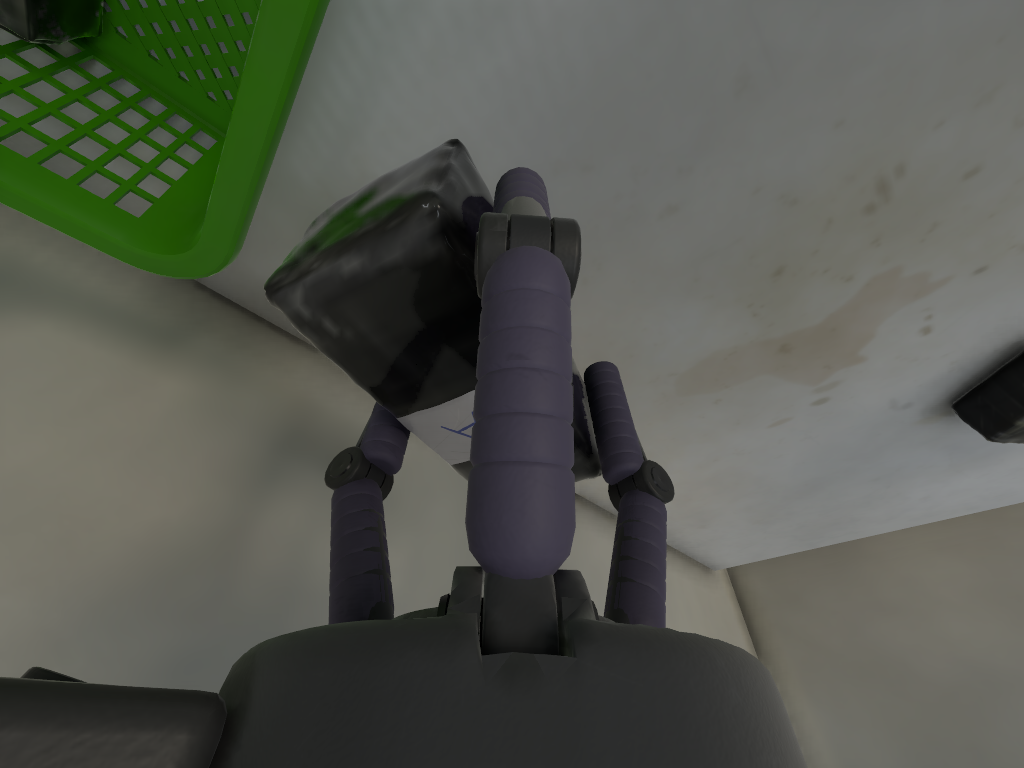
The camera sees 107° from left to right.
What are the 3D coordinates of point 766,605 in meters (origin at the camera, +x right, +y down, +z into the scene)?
(0.461, 0.401, 0.687)

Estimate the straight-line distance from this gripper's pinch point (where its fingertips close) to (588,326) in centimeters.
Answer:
17.1

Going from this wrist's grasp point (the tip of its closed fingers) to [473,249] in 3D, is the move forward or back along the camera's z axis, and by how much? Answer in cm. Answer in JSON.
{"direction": "back", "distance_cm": 5.2}

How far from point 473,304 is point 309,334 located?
0.041 metres

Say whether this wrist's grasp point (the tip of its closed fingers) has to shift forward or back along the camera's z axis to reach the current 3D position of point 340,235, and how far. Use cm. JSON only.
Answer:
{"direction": "back", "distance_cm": 5.0}

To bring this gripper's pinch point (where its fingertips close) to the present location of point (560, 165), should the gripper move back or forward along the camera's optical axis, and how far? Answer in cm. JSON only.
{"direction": "forward", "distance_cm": 7.8}

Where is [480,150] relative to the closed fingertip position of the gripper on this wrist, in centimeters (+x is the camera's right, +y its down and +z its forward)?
(-1.6, -10.8, 7.3)

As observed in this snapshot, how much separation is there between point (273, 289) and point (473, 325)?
4.5 cm

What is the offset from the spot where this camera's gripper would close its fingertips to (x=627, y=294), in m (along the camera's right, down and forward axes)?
(0.082, -0.047, 0.137)

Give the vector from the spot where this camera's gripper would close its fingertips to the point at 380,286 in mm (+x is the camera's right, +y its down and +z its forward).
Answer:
(-27, -4, -49)

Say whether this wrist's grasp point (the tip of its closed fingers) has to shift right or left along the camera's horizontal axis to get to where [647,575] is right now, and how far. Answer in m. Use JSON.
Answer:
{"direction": "right", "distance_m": 0.034}

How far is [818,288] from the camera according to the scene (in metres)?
0.262

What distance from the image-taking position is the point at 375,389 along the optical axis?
10.5 centimetres

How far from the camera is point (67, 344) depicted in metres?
0.201

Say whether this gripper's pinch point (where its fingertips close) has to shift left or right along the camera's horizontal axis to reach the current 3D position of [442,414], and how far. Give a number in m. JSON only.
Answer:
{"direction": "left", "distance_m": 0.020}

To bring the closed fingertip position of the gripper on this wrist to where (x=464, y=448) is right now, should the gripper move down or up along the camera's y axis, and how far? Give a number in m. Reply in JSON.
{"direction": "down", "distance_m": 0.037}

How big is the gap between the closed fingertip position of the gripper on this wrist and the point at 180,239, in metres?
0.144

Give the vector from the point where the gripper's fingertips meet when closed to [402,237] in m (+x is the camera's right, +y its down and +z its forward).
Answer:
(-0.021, -0.012, -0.056)

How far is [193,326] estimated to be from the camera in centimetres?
25.2

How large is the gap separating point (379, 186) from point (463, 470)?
9.1 centimetres
